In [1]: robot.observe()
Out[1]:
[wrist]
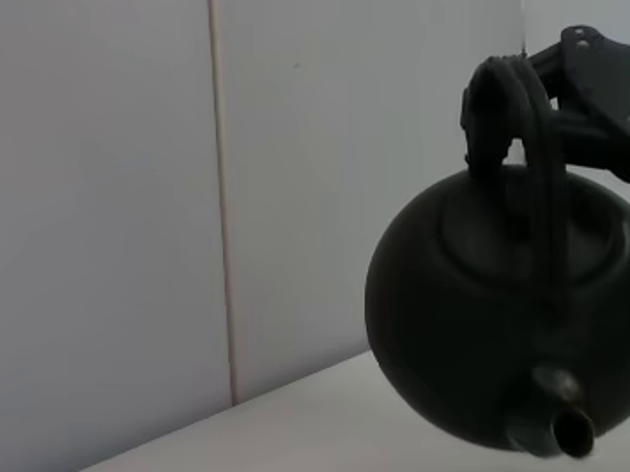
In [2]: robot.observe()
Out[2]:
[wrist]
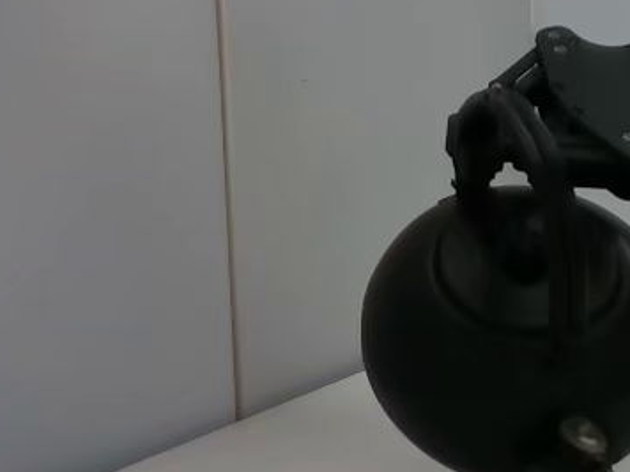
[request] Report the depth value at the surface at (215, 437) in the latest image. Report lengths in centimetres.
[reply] 65.0 cm
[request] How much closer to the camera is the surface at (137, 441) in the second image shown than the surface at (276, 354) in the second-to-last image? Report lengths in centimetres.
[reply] 9.5 cm
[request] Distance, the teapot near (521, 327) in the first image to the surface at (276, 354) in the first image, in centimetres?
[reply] 35.8 cm
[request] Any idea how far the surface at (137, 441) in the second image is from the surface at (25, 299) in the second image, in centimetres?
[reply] 11.5 cm
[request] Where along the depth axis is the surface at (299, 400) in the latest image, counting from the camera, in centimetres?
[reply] 71.3 cm
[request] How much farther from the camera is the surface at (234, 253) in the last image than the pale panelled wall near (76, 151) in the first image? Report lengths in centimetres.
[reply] 9.2 cm
